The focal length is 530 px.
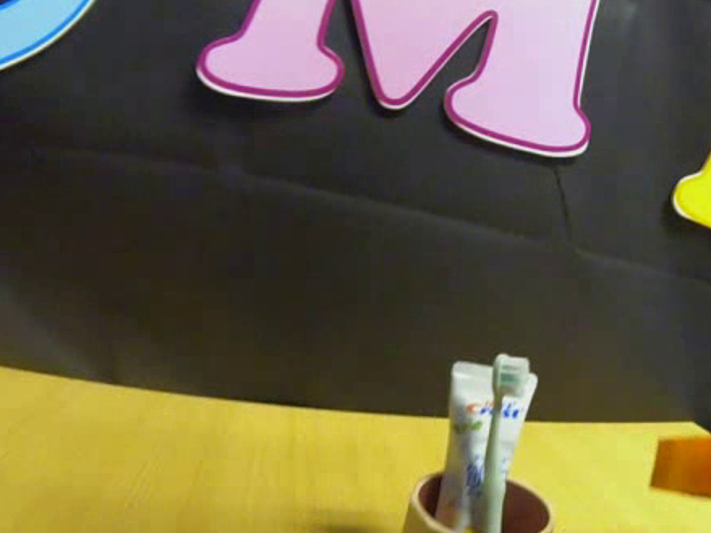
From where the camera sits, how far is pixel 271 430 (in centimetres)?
44.5

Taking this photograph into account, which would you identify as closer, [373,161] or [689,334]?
[373,161]

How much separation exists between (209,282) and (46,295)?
0.564 feet

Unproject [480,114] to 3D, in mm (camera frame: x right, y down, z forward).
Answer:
(108, -160, 445)

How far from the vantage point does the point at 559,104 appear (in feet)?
1.474

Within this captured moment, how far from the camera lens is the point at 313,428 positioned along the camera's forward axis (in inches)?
18.14

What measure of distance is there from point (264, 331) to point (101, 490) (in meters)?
0.231

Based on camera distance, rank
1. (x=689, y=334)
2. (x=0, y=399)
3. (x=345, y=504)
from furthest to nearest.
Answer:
(x=689, y=334) → (x=0, y=399) → (x=345, y=504)

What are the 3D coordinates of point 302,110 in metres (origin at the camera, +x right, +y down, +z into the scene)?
(-0.048, -0.151, 0.427)

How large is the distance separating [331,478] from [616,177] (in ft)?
1.382

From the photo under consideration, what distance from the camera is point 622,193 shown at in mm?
479

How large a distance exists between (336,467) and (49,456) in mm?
236

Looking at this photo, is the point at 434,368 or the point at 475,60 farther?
the point at 434,368

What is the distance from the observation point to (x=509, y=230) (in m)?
0.480

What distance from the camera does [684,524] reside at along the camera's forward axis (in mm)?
306

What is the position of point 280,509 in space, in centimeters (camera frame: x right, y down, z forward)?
(-5.8, 18.9, 32.4)

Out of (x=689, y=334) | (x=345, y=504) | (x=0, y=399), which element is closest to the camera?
(x=345, y=504)

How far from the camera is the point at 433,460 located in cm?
42.5

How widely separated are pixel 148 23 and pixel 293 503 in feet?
1.484

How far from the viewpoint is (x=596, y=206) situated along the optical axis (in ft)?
1.574

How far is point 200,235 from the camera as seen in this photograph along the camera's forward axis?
450 millimetres

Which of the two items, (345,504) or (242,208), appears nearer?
(345,504)

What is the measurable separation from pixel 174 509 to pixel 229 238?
0.852ft
